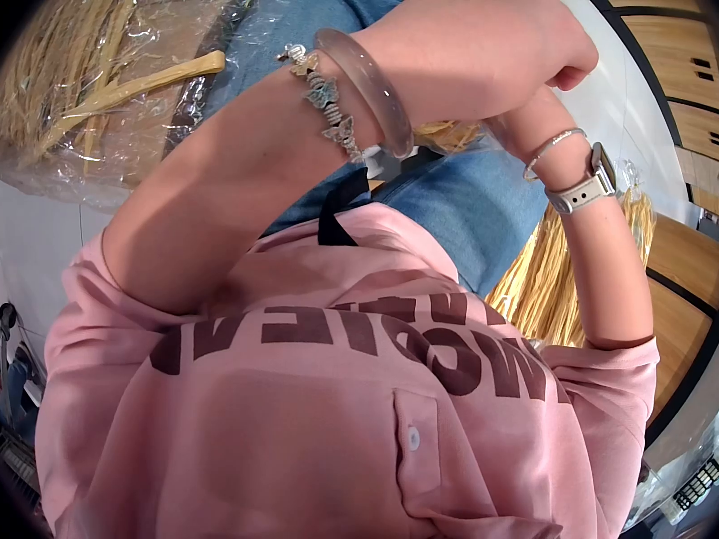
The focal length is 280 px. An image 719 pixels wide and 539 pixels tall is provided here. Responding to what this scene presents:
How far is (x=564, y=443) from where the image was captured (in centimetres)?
11.4

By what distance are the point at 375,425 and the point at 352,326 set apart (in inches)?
1.93

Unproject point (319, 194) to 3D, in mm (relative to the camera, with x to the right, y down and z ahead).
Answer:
(-42, -78, 278)

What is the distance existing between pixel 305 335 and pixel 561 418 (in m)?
0.167

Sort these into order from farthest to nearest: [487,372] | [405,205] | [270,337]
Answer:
[405,205] > [487,372] > [270,337]

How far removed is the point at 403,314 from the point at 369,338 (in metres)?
0.068

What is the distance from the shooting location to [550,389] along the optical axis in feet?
0.444

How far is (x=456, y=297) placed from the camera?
0.200 meters

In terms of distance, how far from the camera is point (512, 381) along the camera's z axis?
0.131 metres

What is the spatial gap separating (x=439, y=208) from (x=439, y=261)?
0.250 feet

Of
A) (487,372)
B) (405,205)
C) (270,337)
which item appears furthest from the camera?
(405,205)

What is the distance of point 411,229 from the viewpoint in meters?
0.323

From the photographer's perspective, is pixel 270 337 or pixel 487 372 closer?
pixel 270 337

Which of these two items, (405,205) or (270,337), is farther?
(405,205)

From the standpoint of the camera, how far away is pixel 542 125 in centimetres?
12.4

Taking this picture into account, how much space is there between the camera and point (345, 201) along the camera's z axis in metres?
0.298

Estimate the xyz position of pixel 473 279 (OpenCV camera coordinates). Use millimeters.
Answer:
(156, 14, 358)

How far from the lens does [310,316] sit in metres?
0.130

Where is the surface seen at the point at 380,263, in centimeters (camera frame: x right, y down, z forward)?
(1.7, -0.5, 21.9)

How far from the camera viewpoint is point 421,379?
12.0 cm

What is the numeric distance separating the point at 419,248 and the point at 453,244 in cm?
5.9

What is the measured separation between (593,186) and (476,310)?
4.94 inches
